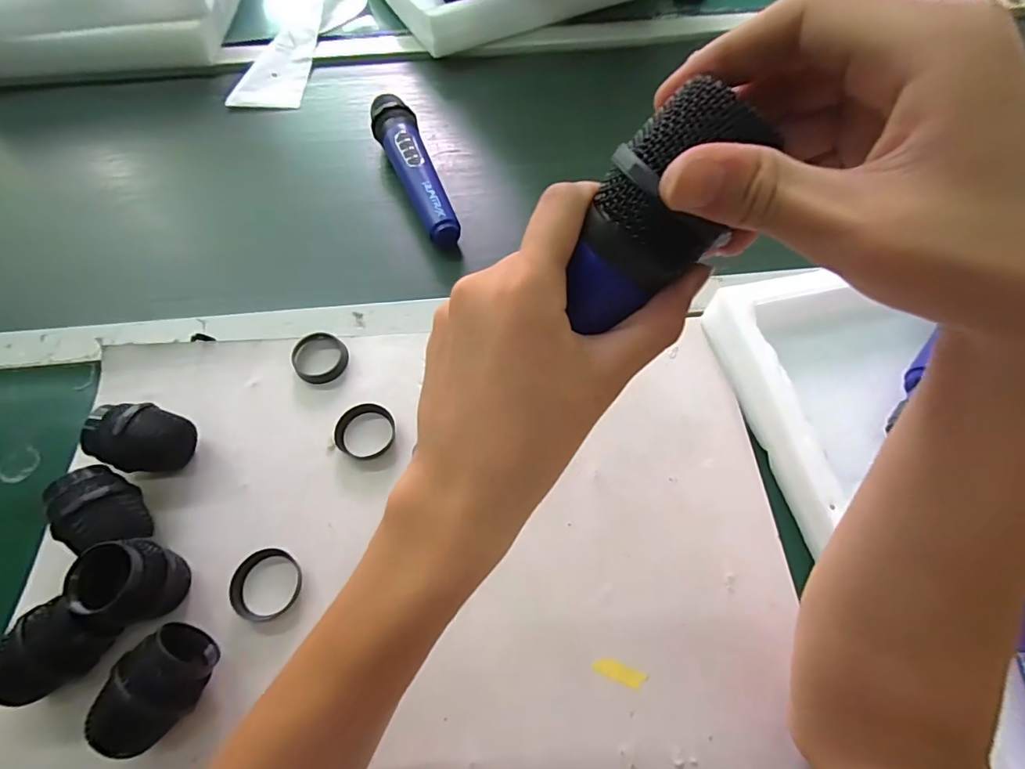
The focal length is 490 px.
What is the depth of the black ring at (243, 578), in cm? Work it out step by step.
Opposite edges: (265, 548), (265, 622)
Real size across the view ~ 4.9 cm
Size in pixels = 622 - 548 = 74 px
Depth = focal length * real size / size in pixels = 490 * 4.9 / 74 = 32.4 cm
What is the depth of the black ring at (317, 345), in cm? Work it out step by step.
Opposite edges: (290, 358), (349, 358)
Real size across the view ~ 4.8 cm
Size in pixels = 349 - 290 = 59 px
Depth = focal length * real size / size in pixels = 490 * 4.8 / 59 = 39.9 cm
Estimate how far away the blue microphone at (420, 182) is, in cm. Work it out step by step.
Opposite edges: (381, 94), (446, 251)
Real size across the view ~ 17.4 cm
Size in pixels = sqrt((446 - 381)**2 + (251 - 94)**2) = 170 px
Depth = focal length * real size / size in pixels = 490 * 17.4 / 170 = 50.2 cm
